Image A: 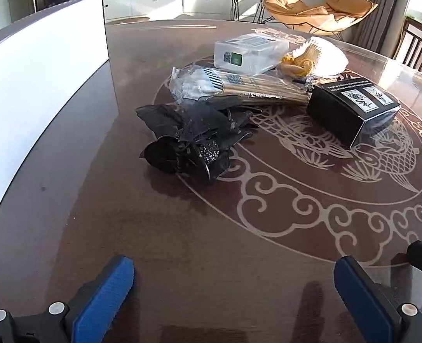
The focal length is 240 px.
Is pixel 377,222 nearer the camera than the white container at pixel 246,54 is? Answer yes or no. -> yes
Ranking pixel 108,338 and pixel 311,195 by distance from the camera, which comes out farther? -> pixel 311,195
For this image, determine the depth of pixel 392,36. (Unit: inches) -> around 60.5 inches
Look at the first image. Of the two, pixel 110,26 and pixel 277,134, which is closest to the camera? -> pixel 277,134
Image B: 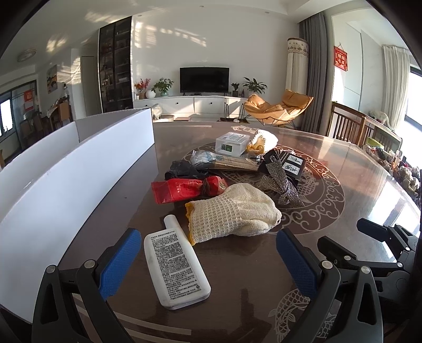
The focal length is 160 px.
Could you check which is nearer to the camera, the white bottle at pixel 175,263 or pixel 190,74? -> the white bottle at pixel 175,263
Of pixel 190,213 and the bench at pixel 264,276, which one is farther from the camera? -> pixel 190,213
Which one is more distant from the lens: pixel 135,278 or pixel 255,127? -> pixel 255,127
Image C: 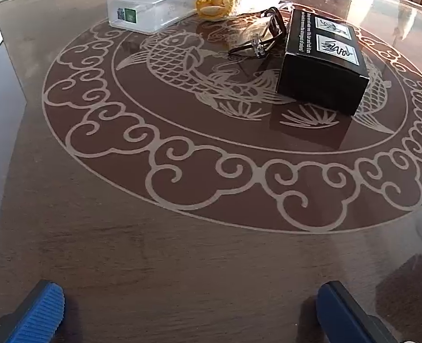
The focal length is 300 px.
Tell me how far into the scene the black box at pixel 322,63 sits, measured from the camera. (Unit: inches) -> around 6.7 inches
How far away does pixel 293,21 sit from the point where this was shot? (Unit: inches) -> around 8.3 inches
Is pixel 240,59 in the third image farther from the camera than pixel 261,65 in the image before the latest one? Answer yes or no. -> no
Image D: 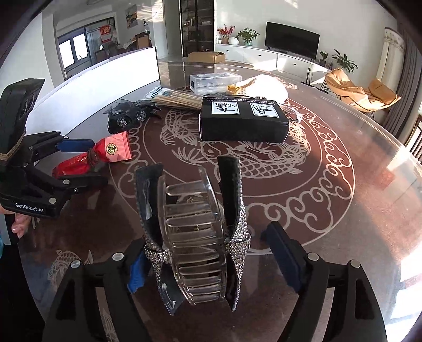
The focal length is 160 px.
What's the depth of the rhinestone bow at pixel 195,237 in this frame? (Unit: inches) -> around 2.8 inches
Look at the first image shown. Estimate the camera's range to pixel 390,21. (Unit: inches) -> around 59.0 inches
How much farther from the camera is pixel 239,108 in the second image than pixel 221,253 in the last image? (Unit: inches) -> 98.6 inches
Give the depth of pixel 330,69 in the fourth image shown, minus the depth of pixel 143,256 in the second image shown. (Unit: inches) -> 53.2 inches
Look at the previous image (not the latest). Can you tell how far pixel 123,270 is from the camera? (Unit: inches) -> around 4.5 inches
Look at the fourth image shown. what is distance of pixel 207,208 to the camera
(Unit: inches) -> around 2.9 inches
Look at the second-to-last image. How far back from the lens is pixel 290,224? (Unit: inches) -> around 5.3 inches
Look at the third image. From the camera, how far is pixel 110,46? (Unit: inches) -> around 9.3 inches
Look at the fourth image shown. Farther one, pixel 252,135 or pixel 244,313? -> pixel 252,135
